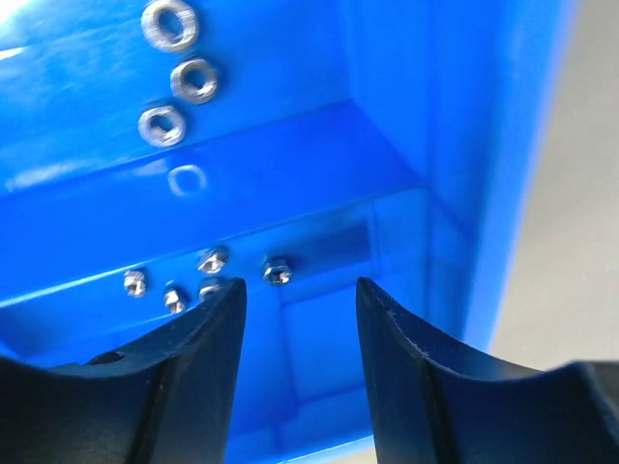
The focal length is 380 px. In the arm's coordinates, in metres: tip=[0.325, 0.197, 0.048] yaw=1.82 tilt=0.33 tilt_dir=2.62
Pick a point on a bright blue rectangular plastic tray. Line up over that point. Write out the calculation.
Bright blue rectangular plastic tray: pixel (362, 144)
Spot straight below the gripper: (289, 253)
Gap right in the picture: about 0.025 m
Gap up in the picture: about 0.053 m
Picture right, in the arm's axes = (cos(yaw), sin(yaw)) = (cos(1.82), sin(1.82)) = (-0.247, 0.969)
Picture up, in the arm's axes = (-sin(yaw), cos(yaw)) = (-0.969, -0.247)
Move = gap right * picture right + gap up * picture up = 0.025 * (-0.247, 0.969) + 0.053 * (-0.969, -0.247) = (-0.058, 0.011) m
New position = tip + move = (0.325, 0.197) + (-0.058, 0.011) = (0.267, 0.208) m
Distance to move = sqrt((-0.058)^2 + 0.011^2) = 0.059 m
Lined up already (within 0.02 m)? 0.059 >= 0.02, so no
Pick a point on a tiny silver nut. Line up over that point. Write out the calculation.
Tiny silver nut: pixel (278, 273)
Spot straight below the gripper: (289, 253)
Gap right in the picture: about -0.006 m
Gap up in the picture: about -0.009 m
Picture right, in the arm's axes = (cos(yaw), sin(yaw)) = (cos(1.82), sin(1.82)) = (-0.247, 0.969)
Picture up, in the arm's axes = (-sin(yaw), cos(yaw)) = (-0.969, -0.247)
Move = gap right * picture right + gap up * picture up = -0.006 * (-0.247, 0.969) + (-0.009) * (-0.969, -0.247) = (0.010, -0.004) m
New position = tip + move = (0.325, 0.197) + (0.010, -0.004) = (0.335, 0.193) m
Distance to move = sqrt(0.010^2 + (-0.004)^2) = 0.011 m
Lined up already (within 0.02 m)? 0.011 < 0.02, so yes
